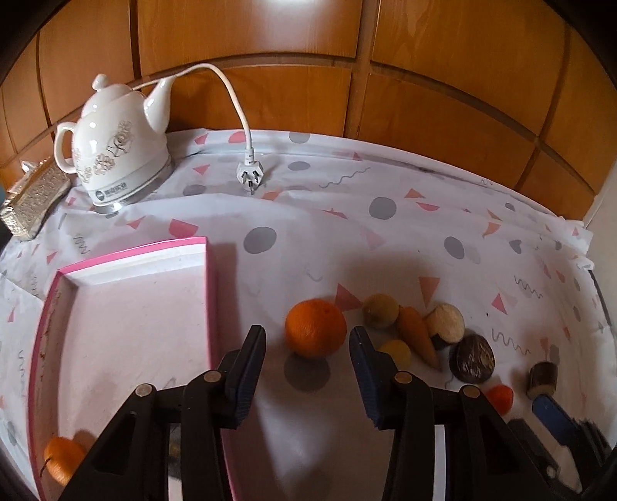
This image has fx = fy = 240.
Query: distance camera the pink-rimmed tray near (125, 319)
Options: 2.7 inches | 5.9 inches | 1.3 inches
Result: 5.9 inches
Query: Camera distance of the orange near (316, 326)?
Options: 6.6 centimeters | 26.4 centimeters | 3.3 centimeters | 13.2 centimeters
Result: 13.2 centimeters
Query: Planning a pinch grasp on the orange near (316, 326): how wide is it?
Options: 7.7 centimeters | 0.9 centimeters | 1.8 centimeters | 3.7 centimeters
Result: 3.7 centimeters
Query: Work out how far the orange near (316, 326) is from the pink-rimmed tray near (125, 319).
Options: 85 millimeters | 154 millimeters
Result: 154 millimeters
